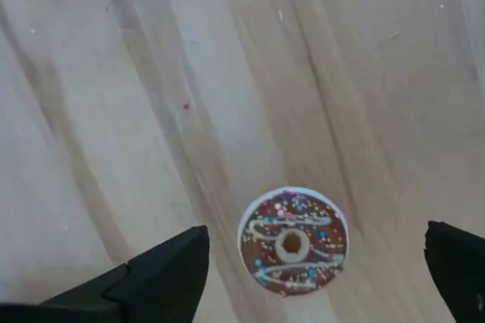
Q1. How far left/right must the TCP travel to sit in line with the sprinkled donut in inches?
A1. Left by 0.3 inches.

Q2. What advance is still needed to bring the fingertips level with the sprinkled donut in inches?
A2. 0.6 inches.

